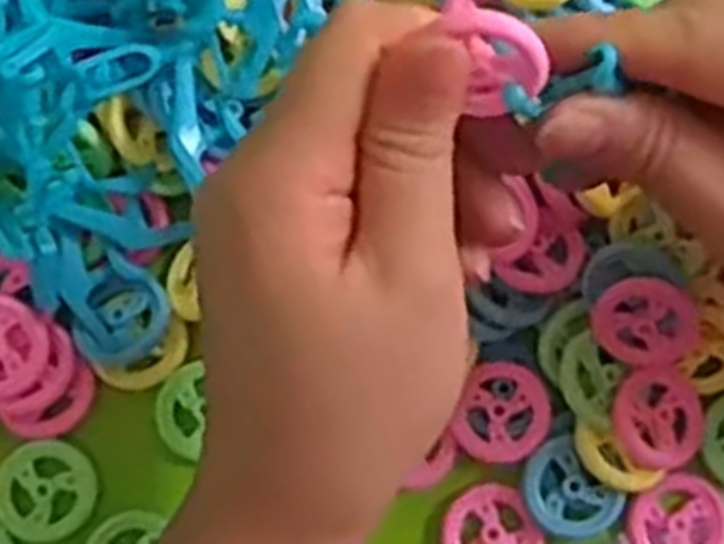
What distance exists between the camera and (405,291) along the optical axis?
28.0cm

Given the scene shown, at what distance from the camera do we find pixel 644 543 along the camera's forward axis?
377 mm

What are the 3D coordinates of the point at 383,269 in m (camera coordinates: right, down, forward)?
(0.005, -0.001, 0.280)

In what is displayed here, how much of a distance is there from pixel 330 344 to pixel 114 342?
0.409ft

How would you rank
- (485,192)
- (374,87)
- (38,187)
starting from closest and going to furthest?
(374,87) → (485,192) → (38,187)

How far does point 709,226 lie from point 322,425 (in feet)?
0.329

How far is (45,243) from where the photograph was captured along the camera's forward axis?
14.89 inches

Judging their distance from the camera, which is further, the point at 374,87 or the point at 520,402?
the point at 520,402

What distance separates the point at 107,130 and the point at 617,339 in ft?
0.531

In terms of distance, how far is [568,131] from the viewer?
0.292 metres

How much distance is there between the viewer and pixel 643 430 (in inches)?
14.65

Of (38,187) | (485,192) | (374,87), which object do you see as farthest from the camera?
(38,187)

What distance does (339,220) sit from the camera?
0.932ft

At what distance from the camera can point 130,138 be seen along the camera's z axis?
386 millimetres

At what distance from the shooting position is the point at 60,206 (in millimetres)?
380

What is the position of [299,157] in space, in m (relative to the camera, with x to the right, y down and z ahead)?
(-0.013, -0.025, 0.282)

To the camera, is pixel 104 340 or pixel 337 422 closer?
pixel 337 422

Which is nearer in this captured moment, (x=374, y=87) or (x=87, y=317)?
(x=374, y=87)

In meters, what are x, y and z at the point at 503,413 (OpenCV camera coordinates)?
(0.042, 0.042, 0.380)

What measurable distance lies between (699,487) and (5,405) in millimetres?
206

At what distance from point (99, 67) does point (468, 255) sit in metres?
0.122

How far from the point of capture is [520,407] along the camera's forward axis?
1.248ft

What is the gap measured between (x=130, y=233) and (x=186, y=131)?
36 mm
